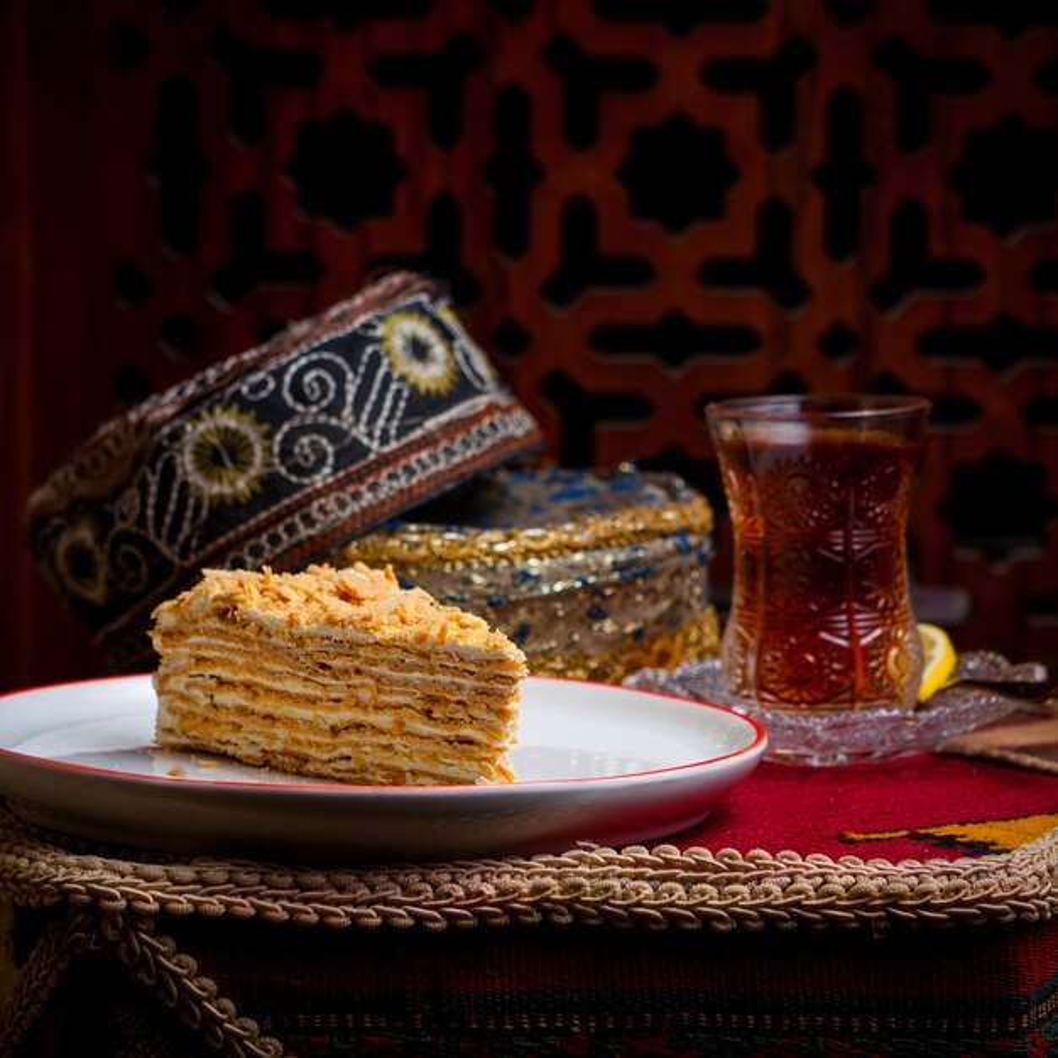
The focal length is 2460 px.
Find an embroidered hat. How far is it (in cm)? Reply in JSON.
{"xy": [274, 455], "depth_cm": 84.0}
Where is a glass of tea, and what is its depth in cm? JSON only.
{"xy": [818, 550], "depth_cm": 69.4}
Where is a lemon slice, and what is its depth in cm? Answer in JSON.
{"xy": [935, 659], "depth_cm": 74.7}
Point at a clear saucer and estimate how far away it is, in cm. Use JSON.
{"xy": [857, 724], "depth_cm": 68.3}
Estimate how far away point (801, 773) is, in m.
0.67
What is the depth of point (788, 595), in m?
0.70
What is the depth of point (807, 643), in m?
0.69
